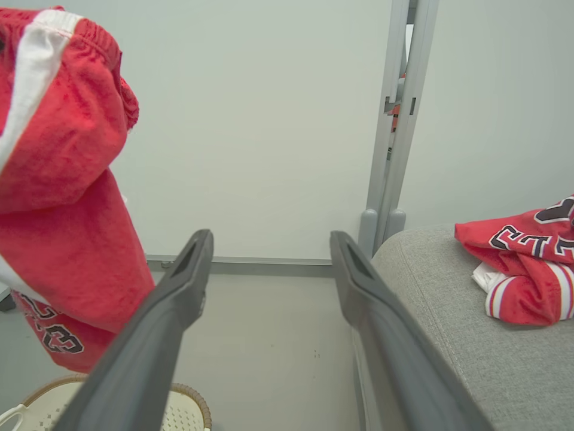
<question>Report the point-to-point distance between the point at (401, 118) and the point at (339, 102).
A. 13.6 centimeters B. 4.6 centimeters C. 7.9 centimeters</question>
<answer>A. 13.6 centimeters</answer>
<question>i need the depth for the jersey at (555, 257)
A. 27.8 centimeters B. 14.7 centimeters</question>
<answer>A. 27.8 centimeters</answer>
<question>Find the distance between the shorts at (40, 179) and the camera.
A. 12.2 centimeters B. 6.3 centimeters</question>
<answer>A. 12.2 centimeters</answer>
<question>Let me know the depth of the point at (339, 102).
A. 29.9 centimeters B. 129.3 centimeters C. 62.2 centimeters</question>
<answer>C. 62.2 centimeters</answer>
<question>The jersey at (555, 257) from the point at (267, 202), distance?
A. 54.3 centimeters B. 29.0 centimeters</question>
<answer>A. 54.3 centimeters</answer>
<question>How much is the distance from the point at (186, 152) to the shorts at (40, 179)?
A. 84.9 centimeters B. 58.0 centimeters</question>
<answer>B. 58.0 centimeters</answer>
